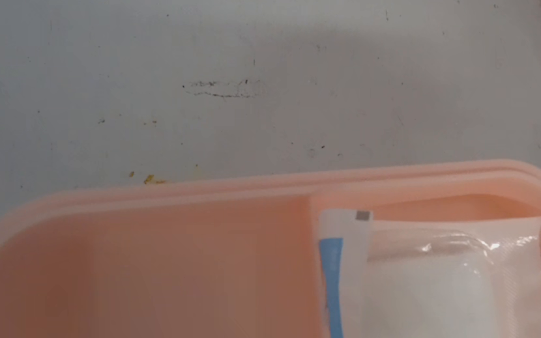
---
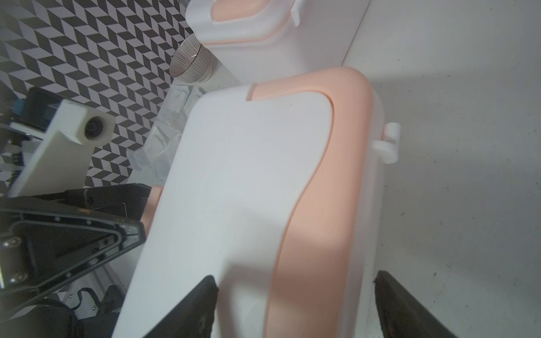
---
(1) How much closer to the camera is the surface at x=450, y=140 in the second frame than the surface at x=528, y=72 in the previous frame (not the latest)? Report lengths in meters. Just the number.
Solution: 0.060
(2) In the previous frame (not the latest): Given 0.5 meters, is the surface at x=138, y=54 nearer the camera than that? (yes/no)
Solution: Yes.
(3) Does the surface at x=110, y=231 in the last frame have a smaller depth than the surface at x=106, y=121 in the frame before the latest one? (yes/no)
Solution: Yes.
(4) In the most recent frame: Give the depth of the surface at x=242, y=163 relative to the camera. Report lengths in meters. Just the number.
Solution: 0.118
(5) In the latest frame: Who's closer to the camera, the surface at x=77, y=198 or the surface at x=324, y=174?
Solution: surface at x=324, y=174
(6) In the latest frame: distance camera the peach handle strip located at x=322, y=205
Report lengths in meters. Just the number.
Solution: 0.087
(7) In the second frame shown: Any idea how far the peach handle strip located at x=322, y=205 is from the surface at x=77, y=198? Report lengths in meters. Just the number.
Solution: 0.229
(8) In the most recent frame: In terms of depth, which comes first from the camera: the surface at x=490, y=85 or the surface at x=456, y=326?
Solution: surface at x=456, y=326
